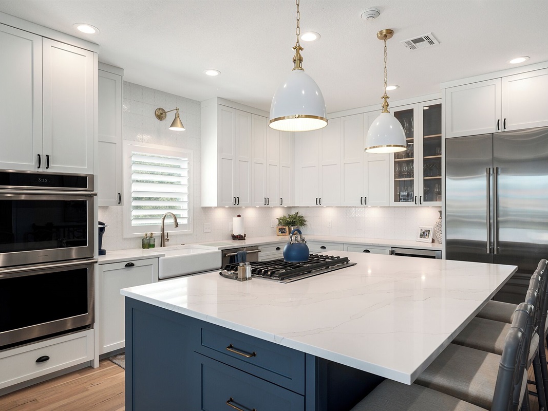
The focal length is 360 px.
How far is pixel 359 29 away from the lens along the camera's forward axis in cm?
274

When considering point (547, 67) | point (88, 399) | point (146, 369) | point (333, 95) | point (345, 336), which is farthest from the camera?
point (333, 95)

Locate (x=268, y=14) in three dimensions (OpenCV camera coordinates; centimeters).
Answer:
(-4, -135, 254)

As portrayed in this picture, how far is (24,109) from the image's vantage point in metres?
2.62

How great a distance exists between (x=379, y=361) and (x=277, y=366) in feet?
1.32

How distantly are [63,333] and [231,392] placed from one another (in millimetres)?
2079

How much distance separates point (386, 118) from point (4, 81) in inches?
108

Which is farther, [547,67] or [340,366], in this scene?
[547,67]

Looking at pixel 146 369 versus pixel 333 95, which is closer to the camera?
pixel 146 369

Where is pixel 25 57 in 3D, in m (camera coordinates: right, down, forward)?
(-1.83, -1.09, 2.63)

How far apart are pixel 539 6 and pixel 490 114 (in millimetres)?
1382

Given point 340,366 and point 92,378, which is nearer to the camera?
point 340,366

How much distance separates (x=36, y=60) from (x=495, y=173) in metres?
4.20

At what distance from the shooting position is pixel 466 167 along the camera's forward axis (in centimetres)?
383

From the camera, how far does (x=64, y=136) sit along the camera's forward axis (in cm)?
284

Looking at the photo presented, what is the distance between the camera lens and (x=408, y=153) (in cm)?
456

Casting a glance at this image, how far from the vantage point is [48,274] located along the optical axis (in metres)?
2.72

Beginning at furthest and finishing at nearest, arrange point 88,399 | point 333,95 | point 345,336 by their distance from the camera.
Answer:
1. point 333,95
2. point 88,399
3. point 345,336

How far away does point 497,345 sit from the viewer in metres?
1.85

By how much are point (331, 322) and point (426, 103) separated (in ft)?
12.7

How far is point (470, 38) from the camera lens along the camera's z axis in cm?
291

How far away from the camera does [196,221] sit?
15.0ft

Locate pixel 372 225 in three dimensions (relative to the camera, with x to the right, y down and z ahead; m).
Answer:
(1.41, 0.28, 5.19)
